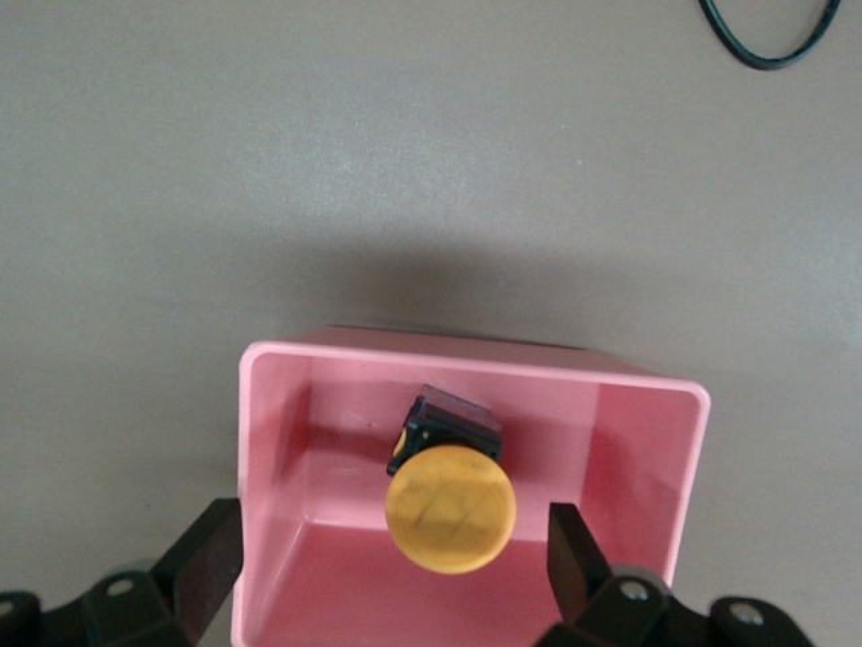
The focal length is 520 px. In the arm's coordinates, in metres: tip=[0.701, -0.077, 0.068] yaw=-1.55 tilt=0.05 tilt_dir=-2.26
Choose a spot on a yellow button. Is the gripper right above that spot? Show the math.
Yellow button: at (450, 499)
Spot straight below the gripper: (400, 515)
Error right in the picture ≈ 0.015 m
Error up in the picture ≈ 0.012 m
Picture right, in the arm's axes = (cos(yaw), sin(yaw)) = (cos(-1.55), sin(-1.55)) = (0.021, -1.000)
Picture up, in the arm's axes = (-sin(yaw), cos(yaw)) = (1.000, 0.021)
Move = error right × picture right + error up × picture up = 0.015 × (0.021, -1.000) + 0.012 × (1.000, 0.021) = (0.012, -0.015) m
New position = tip + move = (0.701, -0.077) + (0.012, -0.015) = (0.713, -0.092) m
Length of the move = √(0.012² + (-0.015)²) = 0.019 m
Lined up (within 0.02 m)? 0.019 < 0.02, so yes
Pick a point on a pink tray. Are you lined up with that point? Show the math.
Pink tray: at (602, 434)
Spot straight below the gripper: (400, 515)
Error right in the picture ≈ 0.087 m
Error up in the picture ≈ 0.002 m
Picture right, in the arm's axes = (cos(yaw), sin(yaw)) = (cos(-1.55), sin(-1.55)) = (0.021, -1.000)
Picture up, in the arm's axes = (-sin(yaw), cos(yaw)) = (1.000, 0.021)
Move = error right × picture right + error up × picture up = 0.087 × (0.021, -1.000) + 0.002 × (1.000, 0.021) = (0.004, -0.087) m
New position = tip + move = (0.701, -0.077) + (0.004, -0.087) = (0.705, -0.164) m
Length of the move = √(0.004² + (-0.087)²) = 0.087 m
Lined up (within 0.02 m)? 0.087 ≥ 0.02, so no
